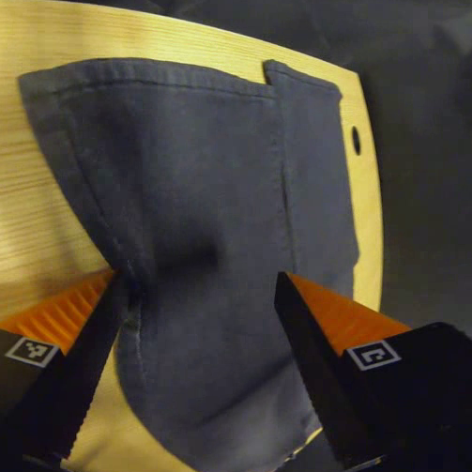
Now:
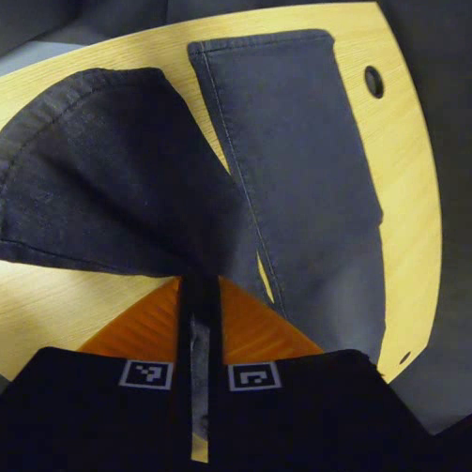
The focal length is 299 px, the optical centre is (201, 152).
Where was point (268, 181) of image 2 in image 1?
[304, 205]
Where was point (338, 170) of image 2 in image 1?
[338, 207]
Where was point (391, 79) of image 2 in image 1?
[364, 142]
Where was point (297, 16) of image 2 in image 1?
[317, 68]
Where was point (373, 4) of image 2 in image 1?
[356, 75]
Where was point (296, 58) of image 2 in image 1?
[321, 103]
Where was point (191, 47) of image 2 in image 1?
[269, 64]
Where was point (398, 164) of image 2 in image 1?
[363, 213]
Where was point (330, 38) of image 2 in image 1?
[339, 94]
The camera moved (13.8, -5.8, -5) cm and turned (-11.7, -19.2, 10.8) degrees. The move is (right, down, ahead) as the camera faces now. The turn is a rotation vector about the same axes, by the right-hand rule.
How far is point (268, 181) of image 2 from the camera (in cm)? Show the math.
Same point in image 1: (304, 205)
Lens distortion: too large to triangulate
Depth by eye ≈ 29.9 cm
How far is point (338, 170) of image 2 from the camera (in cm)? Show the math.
Same point in image 1: (338, 207)
Lens distortion: too large to triangulate
Depth by eye ≈ 34.8 cm
